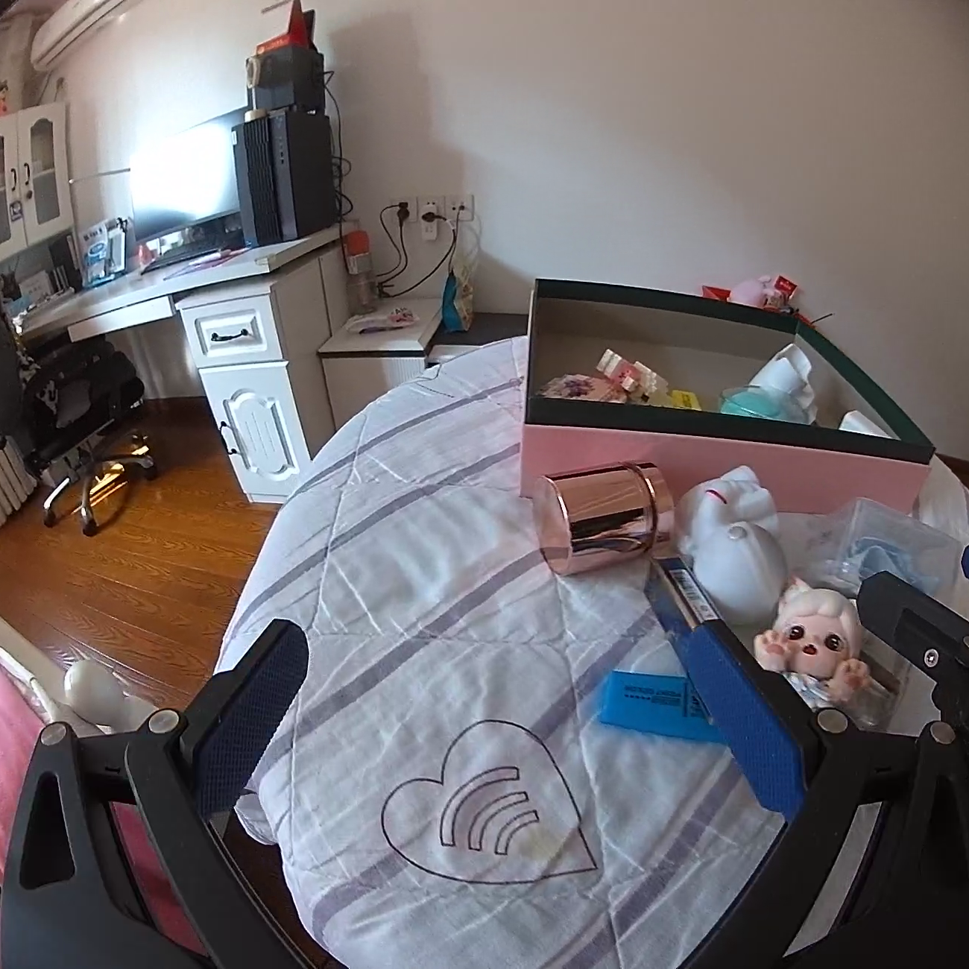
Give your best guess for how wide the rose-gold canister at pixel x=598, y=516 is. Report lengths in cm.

4.2

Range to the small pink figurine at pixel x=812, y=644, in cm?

12.6

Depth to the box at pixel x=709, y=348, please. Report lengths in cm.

40.0

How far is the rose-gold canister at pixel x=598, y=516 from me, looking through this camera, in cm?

18.2

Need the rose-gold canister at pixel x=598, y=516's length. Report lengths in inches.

2.4

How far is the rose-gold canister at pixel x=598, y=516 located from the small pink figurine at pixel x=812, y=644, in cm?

10.0

